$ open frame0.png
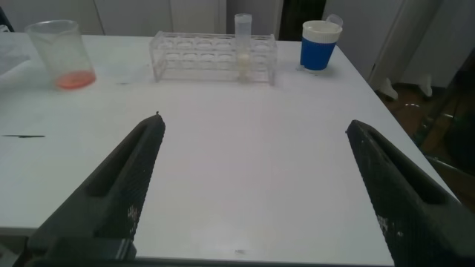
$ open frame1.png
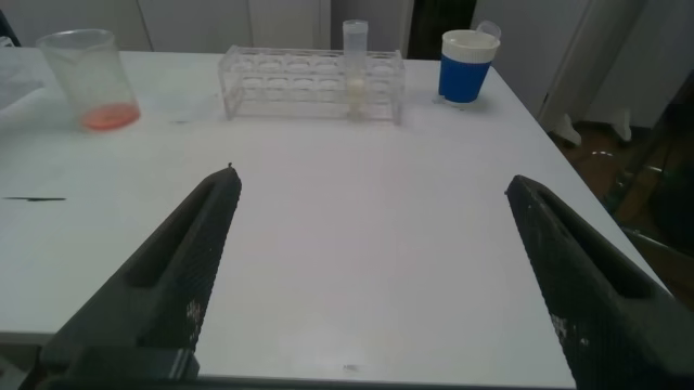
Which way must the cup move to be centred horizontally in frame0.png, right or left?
right
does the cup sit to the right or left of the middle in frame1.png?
left
